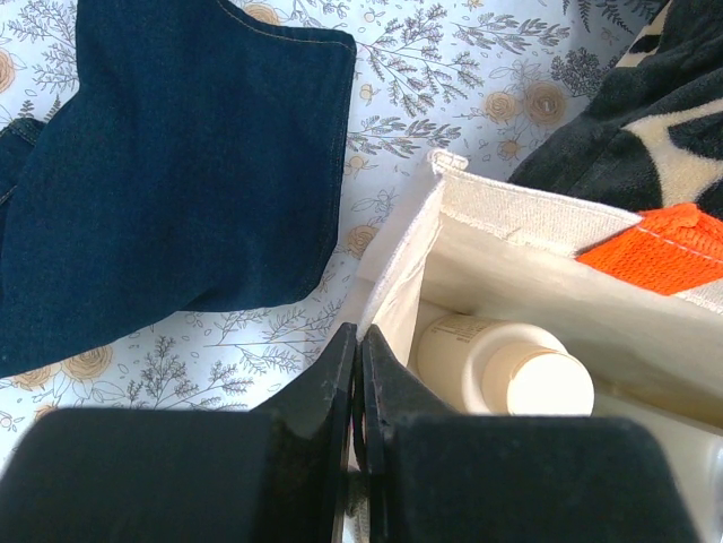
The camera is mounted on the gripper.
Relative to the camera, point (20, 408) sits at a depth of 13.3 inches.
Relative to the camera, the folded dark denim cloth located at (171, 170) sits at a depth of 10.6 inches.
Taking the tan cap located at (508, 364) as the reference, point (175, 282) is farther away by 2.5 inches.
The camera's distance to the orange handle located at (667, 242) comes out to 5.5 inches.
